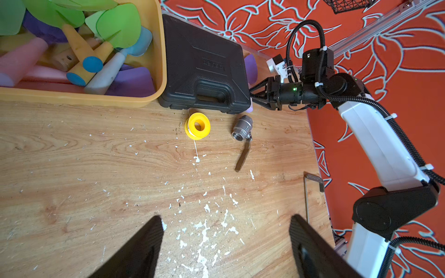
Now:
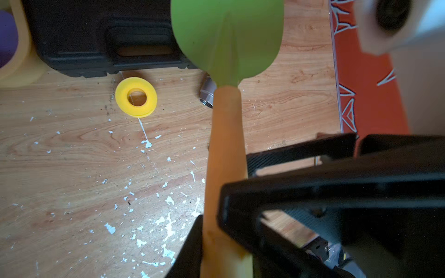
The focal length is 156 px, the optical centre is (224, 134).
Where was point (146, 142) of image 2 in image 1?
[196, 157]
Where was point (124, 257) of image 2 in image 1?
[169, 256]
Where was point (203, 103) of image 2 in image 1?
[233, 136]
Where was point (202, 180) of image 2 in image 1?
[230, 195]
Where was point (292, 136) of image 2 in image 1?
[288, 170]
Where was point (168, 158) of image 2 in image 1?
[209, 173]
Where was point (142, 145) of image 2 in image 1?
[193, 159]
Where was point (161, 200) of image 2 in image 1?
[201, 206]
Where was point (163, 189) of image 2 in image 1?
[203, 197]
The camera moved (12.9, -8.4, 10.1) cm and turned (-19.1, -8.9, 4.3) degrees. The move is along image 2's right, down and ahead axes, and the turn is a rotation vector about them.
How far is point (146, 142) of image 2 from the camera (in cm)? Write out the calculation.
Same point in image 1: (196, 157)
Lens distortion: small
Without the rotation = (196, 157) rotated by (19.1, 8.9, -4.3) degrees = (220, 106)
Disparity in x = 220 − 146 = 74 px
Pixels from centre = 220 − 224 = -4 px
Depth = (focal length × move right − pixels from centre × move ahead) / disparity = (156 × 12.9 − (-4) × 10.1) / 74 = (2012.4 − (-40.4)) / 74 = 2052.8 / 74 = 27.7 cm
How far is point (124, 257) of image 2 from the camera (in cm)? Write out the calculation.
Same point in image 1: (169, 256)
Lens distortion: small, but non-square pixels can throw off triangulation
Depth ≈ 26.6 cm
